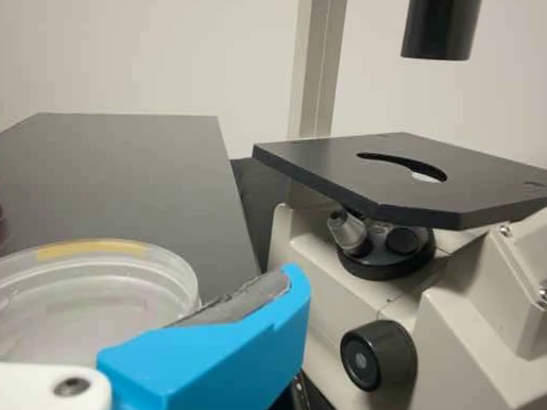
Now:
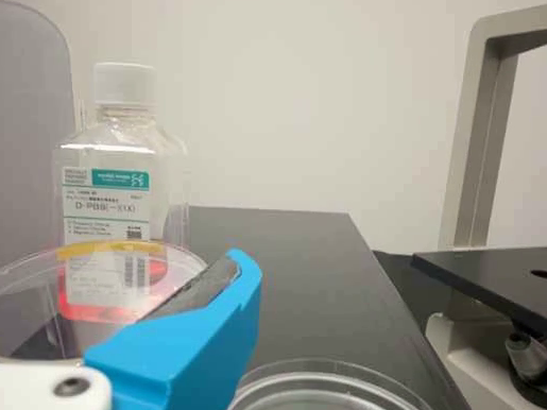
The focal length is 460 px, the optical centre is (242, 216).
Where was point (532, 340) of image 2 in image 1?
[350, 216]
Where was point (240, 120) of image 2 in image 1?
[107, 18]
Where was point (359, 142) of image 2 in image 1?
[238, 44]
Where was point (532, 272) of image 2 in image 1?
[358, 155]
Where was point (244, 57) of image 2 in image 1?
out of view
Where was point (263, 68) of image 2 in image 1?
out of view
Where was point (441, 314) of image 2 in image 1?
[284, 204]
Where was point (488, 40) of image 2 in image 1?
out of view
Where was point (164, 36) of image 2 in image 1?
out of view
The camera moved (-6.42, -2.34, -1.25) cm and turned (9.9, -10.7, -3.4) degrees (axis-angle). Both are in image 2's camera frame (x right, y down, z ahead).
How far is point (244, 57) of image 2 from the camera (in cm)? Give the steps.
Match in image 1: out of view, so can't triangulate
Estimated depth ≈ 101.2 cm
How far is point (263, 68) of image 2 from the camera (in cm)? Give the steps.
Match in image 1: out of view, so can't triangulate
Estimated depth ≈ 101.6 cm
